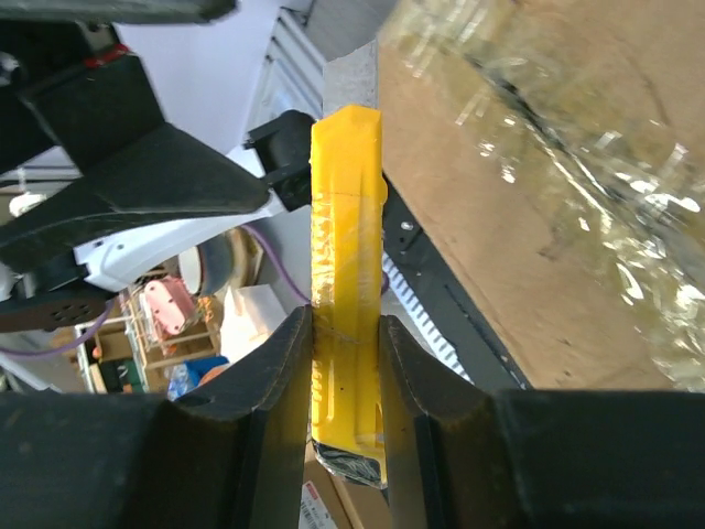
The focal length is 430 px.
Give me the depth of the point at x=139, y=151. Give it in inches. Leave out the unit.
8.3
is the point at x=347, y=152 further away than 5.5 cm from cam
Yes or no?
Yes.
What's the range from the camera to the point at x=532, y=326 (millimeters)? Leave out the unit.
186
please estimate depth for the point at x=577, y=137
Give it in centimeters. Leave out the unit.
16.0
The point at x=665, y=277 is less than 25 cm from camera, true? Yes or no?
Yes.
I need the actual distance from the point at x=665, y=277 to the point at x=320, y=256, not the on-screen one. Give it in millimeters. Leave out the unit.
117
